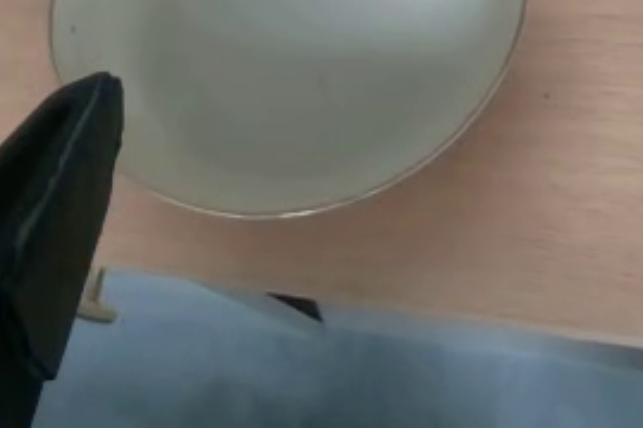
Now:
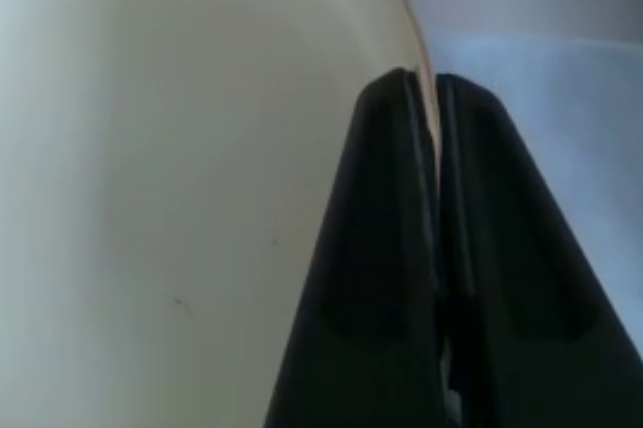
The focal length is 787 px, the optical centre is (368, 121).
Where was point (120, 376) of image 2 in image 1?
out of view
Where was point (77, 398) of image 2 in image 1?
out of view
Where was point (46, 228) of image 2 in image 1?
out of view
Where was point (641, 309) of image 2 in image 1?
out of view
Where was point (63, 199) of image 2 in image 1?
out of view
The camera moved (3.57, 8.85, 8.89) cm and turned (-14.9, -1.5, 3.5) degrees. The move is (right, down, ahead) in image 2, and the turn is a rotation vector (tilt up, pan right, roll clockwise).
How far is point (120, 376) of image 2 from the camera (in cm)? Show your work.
In image 1: out of view, so can't triangulate
Depth by eye: about 27.1 cm
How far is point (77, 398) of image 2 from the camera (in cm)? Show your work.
In image 1: out of view, so can't triangulate
Depth by eye: about 27.1 cm
